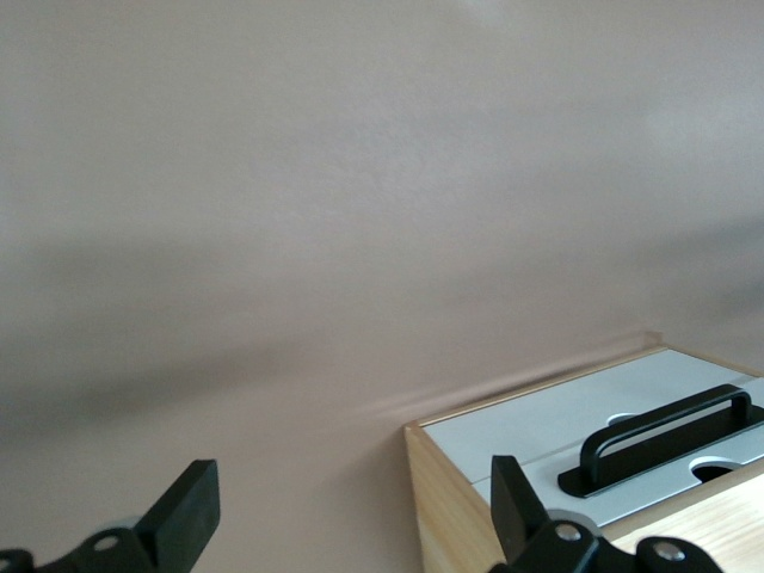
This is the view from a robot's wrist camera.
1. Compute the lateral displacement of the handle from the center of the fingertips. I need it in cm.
Should be 17.5cm right.
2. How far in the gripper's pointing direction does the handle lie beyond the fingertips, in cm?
17.9cm more.
